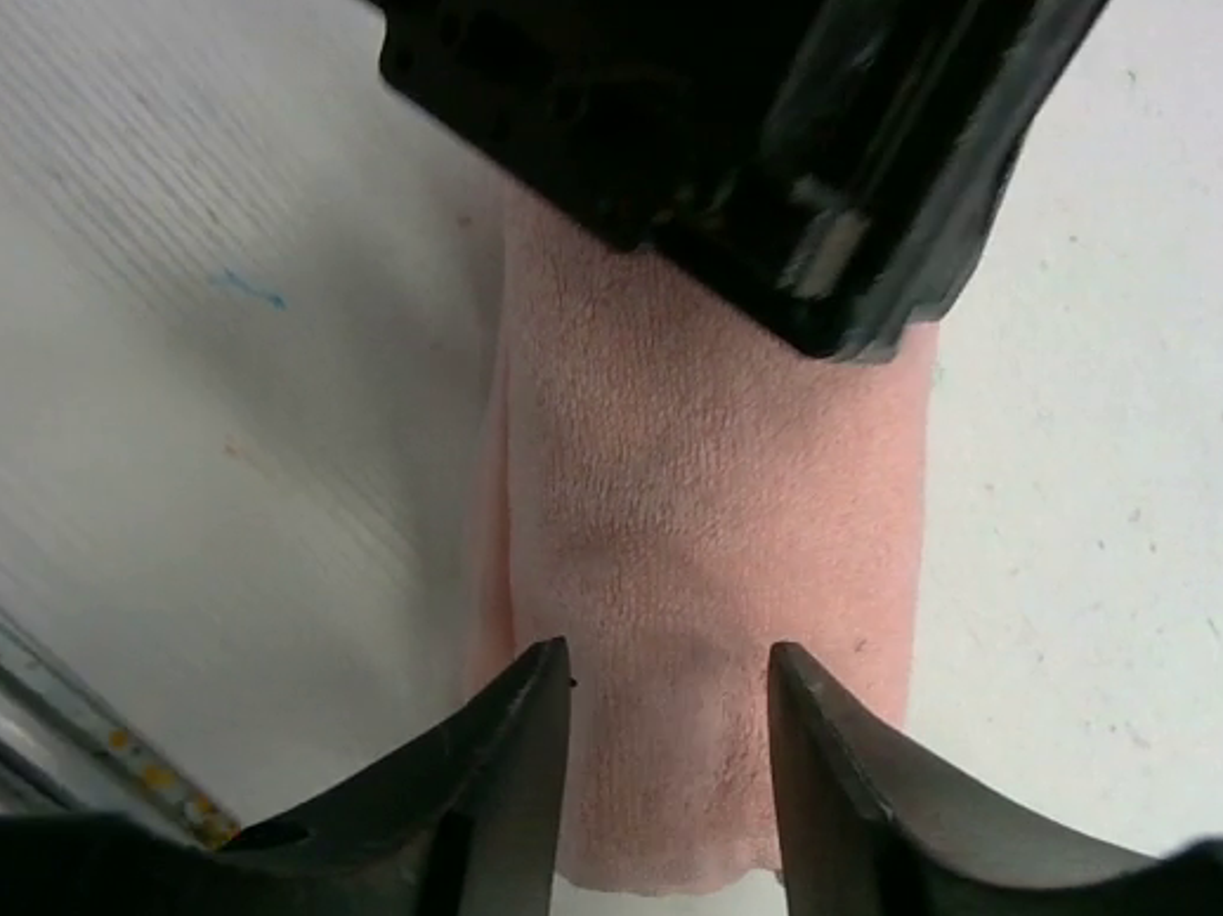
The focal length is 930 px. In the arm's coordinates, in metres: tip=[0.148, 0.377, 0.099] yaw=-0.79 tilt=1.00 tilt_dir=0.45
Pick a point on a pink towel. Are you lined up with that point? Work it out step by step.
Pink towel: at (626, 525)
Going straight down, the gripper lands at: (501, 639)
Gap right in the picture ≈ -0.011 m, ignoring height (the point only appears right of the landing spot because of the viewpoint)
Gap up in the picture ≈ 0.021 m
Picture right, in the arm's axes = (cos(yaw), sin(yaw)) = (cos(-0.79), sin(-0.79)) = (0.704, -0.710)
Picture up, in the arm's axes = (-sin(yaw), cos(yaw)) = (0.710, 0.704)
Move = gap right × picture right + gap up × picture up = -0.011 × (0.704, -0.710) + 0.021 × (0.710, 0.704) = (0.007, 0.023) m
New position = tip + move = (0.148, 0.377) + (0.007, 0.023) = (0.155, 0.400) m
Length of the move = √(0.007² + 0.023²) = 0.024 m
Lined up (within 0.02 m)? 0.024 ≥ 0.02, so no
